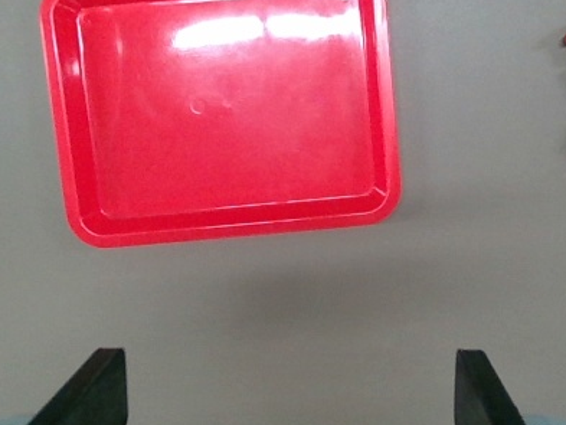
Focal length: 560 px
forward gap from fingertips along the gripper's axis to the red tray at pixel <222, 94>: 413 mm
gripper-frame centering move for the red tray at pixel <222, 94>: 97 mm to the left, 83 mm up
